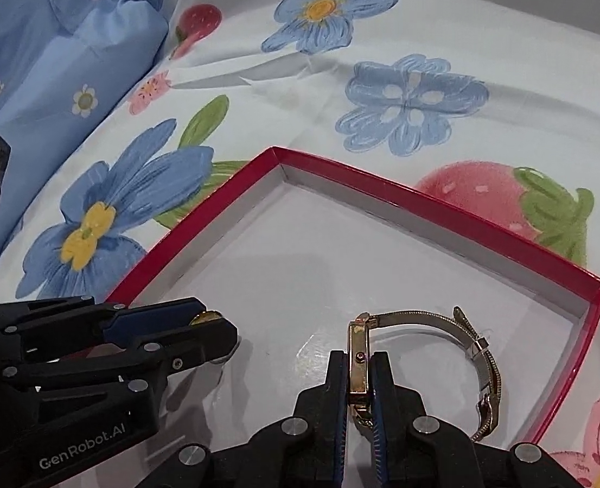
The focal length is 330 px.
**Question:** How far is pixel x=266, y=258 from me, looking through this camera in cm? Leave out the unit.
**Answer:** 18.7

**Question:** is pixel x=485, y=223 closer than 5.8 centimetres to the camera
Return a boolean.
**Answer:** false

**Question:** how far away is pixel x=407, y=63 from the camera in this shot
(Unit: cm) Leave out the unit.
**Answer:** 22.5

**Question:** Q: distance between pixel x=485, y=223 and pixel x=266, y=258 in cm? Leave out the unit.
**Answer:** 11.6

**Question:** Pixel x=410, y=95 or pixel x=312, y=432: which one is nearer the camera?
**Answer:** pixel x=312, y=432

